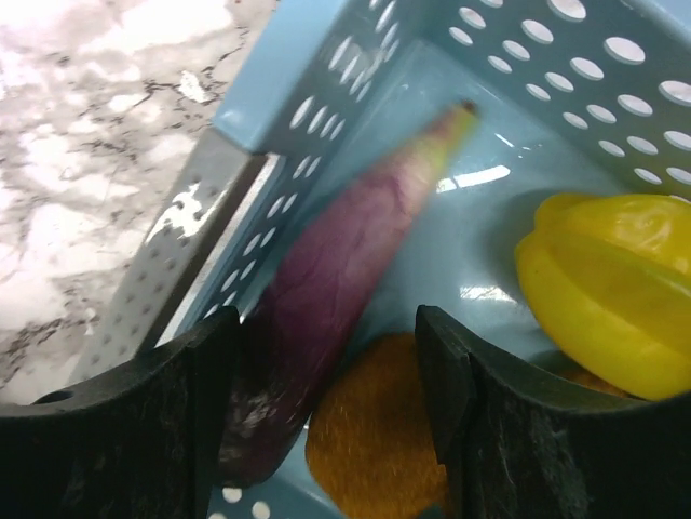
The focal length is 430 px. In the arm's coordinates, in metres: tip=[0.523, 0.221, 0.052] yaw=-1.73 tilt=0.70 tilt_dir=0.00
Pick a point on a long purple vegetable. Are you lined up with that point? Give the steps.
Long purple vegetable: pixel (335, 270)
Going straight down, the gripper lands at: (328, 313)
Error right in the image ≈ 0.003 m
Error up in the image ≈ 0.017 m
Image right, in the arm's axes = (cos(yaw), sin(yaw)) = (cos(-1.73), sin(-1.73)) = (-0.159, -0.987)
Image up, in the arm's axes = (-sin(yaw), cos(yaw)) = (0.987, -0.159)
Move = error right × image right + error up × image up = 0.003 × (-0.159, -0.987) + 0.017 × (0.987, -0.159) = (0.016, -0.006) m
Goal = tip + move = (0.523, 0.221) + (0.016, -0.006) = (0.539, 0.215) m
Distance to move = √(0.016² + (-0.006)²) = 0.017 m
Lined up (within 0.02 m)? 0.017 < 0.02, so yes
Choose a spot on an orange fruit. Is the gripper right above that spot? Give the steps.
Orange fruit: pixel (373, 431)
Going straight down, the gripper lands at: (328, 313)
Error right in the image ≈ 0.017 m
Error up in the image ≈ -0.035 m
Image right, in the arm's axes = (cos(yaw), sin(yaw)) = (cos(-1.73), sin(-1.73)) = (-0.159, -0.987)
Image up, in the arm's axes = (-sin(yaw), cos(yaw)) = (0.987, -0.159)
Move = error right × image right + error up × image up = 0.017 × (-0.159, -0.987) + (-0.035) × (0.987, -0.159) = (-0.037, -0.011) m
Goal = tip + move = (0.523, 0.221) + (-0.037, -0.011) = (0.486, 0.210) m
Distance to move = √((-0.037)² + (-0.011)²) = 0.039 m
Lined up (within 0.02 m)? 0.039 ≥ 0.02, so no
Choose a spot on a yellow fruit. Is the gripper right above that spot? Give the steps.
Yellow fruit: pixel (605, 292)
Going straight down, the gripper lands at: (328, 313)
Error right in the image ≈ 0.085 m
Error up in the image ≈ 0.013 m
Image right, in the arm's axes = (cos(yaw), sin(yaw)) = (cos(-1.73), sin(-1.73)) = (-0.159, -0.987)
Image up, in the arm's axes = (-sin(yaw), cos(yaw)) = (0.987, -0.159)
Move = error right × image right + error up × image up = 0.085 × (-0.159, -0.987) + 0.013 × (0.987, -0.159) = (-0.001, -0.086) m
Goal = tip + move = (0.523, 0.221) + (-0.001, -0.086) = (0.522, 0.135) m
Distance to move = √((-0.001)² + (-0.086)²) = 0.086 m
Lined up (within 0.02 m)? 0.086 ≥ 0.02, so no
